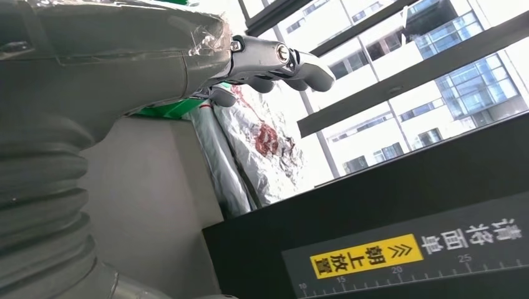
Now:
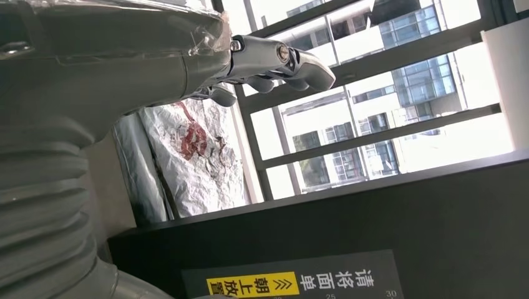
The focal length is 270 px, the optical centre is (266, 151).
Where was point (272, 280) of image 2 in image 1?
[387, 247]
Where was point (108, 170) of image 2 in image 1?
[196, 165]
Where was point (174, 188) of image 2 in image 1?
[255, 182]
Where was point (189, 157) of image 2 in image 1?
[264, 155]
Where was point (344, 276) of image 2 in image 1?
[478, 230]
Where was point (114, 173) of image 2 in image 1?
[201, 169]
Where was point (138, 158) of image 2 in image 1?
[220, 155]
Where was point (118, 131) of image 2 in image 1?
[199, 132]
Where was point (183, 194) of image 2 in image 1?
[264, 188]
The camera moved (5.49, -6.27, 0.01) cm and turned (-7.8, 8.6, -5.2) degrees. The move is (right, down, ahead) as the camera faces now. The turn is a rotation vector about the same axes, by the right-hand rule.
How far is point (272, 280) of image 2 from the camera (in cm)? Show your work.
Match in image 1: (387, 247)
Lens distortion: small
Corrected for the turn = (387, 247) rotated by (7.8, -8.6, 5.2) degrees = (331, 211)
Parallax in y = 211 - 280 = -69 px
Pixels from centre = 211 - 151 = 60 px
Depth = (focal length × move down - pixels from centre × move ahead) / parallax = (270 × (-6.27) - 60 × 0.01) / (-69) = (-1692.9 - 0.6) / (-69) = -1693.5 / (-69) = 24.5 cm
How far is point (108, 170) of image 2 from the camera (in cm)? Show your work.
Match in image 1: (196, 165)
Lens distortion: small
Corrected for the turn = (196, 165) rotated by (7.8, -8.6, 5.2) degrees = (151, 119)
Parallax in y = 119 - 170 = -51 px
Pixels from centre = 119 - 151 = -32 px
Depth = (focal length × move down - pixels from centre × move ahead) / parallax = (270 × (-6.27) - (-32) × 0.01) / (-51) = (-1692.9 - (-0.32)) / (-51) = -1692.58 / (-51) = 33.2 cm
